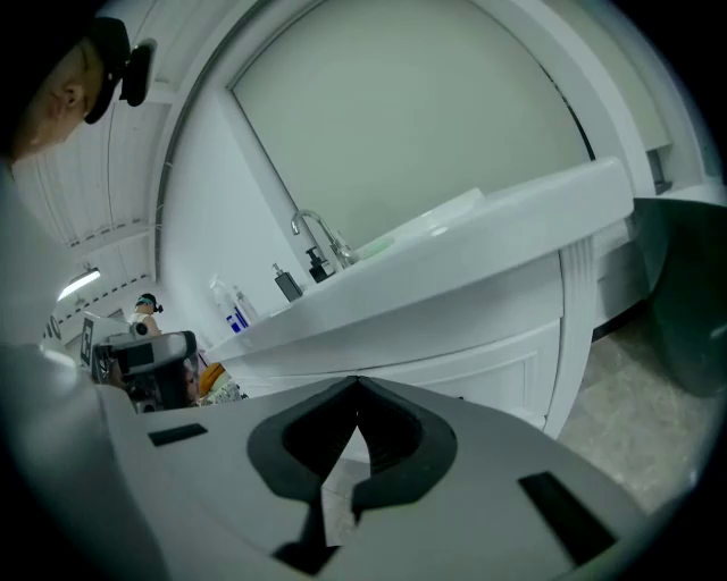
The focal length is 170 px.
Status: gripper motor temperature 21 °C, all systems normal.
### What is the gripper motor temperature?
The gripper motor temperature is 21 °C.

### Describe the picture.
A fisheye view from a gripper shows a white bathroom vanity with a tap, dark bottles and a large mirror-like panel above it, with people wearing head-mounted gear on the left.

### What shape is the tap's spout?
The tap's spout is curved, like an upside-down hook.

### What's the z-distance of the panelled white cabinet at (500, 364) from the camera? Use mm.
Around 159 millimeters.

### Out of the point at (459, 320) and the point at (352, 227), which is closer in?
The point at (459, 320).

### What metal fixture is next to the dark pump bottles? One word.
Tap

